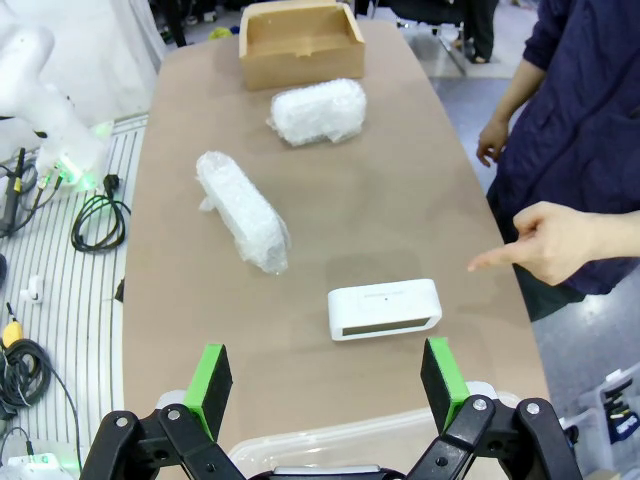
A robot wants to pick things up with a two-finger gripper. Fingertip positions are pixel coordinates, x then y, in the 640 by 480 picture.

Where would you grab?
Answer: [[369, 282], [401, 338]]

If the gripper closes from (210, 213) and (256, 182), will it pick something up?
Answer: Yes

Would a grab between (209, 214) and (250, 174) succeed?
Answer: Yes

